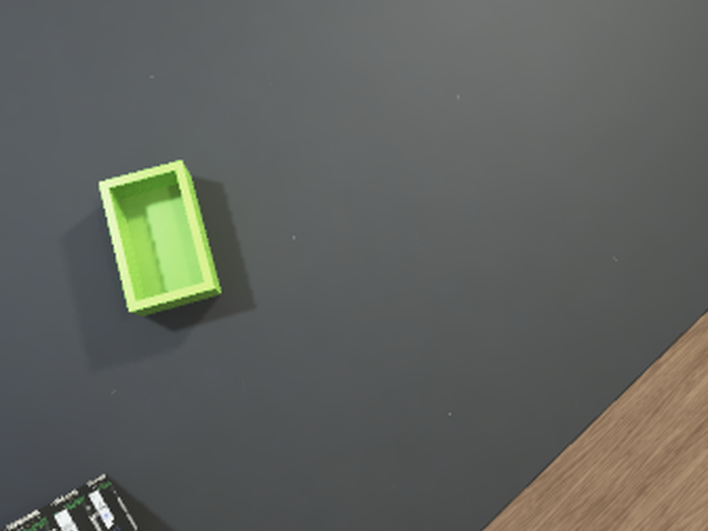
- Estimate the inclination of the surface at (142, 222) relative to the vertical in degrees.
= 90
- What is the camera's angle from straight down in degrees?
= 9
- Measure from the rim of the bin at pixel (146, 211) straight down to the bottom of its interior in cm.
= 3.1
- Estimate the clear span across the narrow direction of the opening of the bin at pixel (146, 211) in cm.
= 4.7
